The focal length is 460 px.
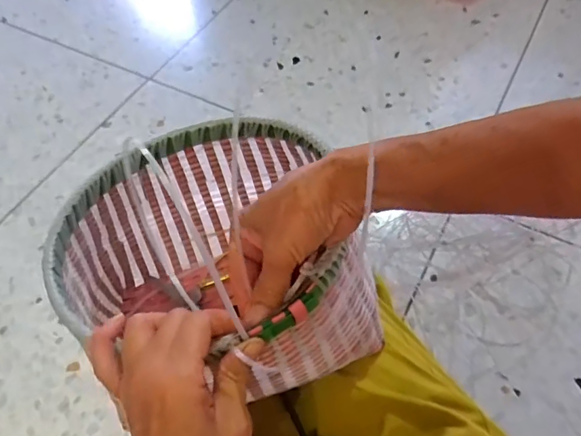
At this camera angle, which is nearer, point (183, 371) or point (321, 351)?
point (183, 371)

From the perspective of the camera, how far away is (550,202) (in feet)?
0.811

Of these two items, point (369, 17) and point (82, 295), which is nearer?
point (82, 295)

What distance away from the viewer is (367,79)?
4.194 ft

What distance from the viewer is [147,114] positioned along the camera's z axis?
1.230 m

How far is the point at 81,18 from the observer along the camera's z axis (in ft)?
4.785

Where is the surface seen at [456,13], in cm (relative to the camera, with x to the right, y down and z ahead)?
(52.7, -65.0, 146.3)

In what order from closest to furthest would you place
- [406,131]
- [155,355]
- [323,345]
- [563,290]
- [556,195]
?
[556,195] < [155,355] < [323,345] < [563,290] < [406,131]

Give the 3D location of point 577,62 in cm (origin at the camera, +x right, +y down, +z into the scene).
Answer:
(82.4, -44.5, 132.6)

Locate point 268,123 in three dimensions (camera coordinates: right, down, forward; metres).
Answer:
(-0.021, -0.087, 0.423)

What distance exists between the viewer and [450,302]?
88.6cm

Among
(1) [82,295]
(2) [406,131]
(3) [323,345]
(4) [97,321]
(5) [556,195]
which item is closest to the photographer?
(5) [556,195]

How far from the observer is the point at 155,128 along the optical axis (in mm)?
1194

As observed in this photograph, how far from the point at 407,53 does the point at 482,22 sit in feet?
0.963

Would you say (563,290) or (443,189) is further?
(563,290)

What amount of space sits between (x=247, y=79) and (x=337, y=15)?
38.7cm

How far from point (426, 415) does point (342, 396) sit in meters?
0.074

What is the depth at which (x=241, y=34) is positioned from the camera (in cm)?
139.1

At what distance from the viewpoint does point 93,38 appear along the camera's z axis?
1406mm

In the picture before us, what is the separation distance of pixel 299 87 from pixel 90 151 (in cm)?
57.7

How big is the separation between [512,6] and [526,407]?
48.75 inches

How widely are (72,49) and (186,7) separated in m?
0.391

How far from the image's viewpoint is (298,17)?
1.425 meters
